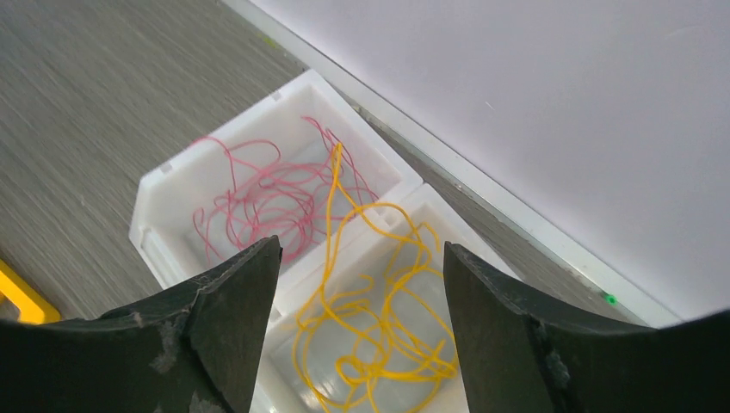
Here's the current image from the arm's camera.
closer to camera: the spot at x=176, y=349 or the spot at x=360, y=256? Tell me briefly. Should be the spot at x=176, y=349.
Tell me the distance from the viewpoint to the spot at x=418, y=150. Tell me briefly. About 35.8 cm.
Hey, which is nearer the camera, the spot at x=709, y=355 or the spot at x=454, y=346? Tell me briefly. the spot at x=709, y=355
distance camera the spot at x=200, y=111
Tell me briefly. The spot at x=200, y=111 sits about 35.2 cm away.
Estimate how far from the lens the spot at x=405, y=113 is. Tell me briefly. About 36.9 cm.
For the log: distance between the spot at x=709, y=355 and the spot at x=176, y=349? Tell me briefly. Approximately 8.1 cm.
